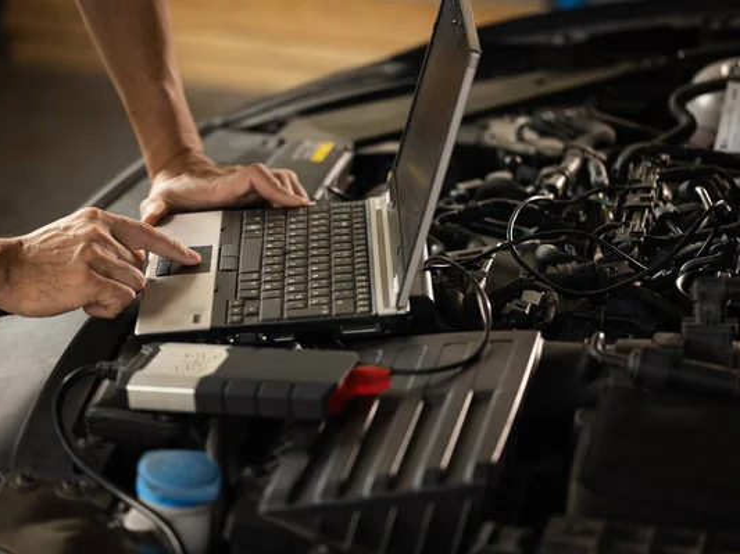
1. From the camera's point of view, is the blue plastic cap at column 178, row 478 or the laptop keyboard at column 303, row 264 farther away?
laptop keyboard
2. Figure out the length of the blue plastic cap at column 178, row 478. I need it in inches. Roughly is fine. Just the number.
2
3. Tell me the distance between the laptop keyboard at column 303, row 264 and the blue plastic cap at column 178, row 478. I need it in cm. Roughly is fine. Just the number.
30
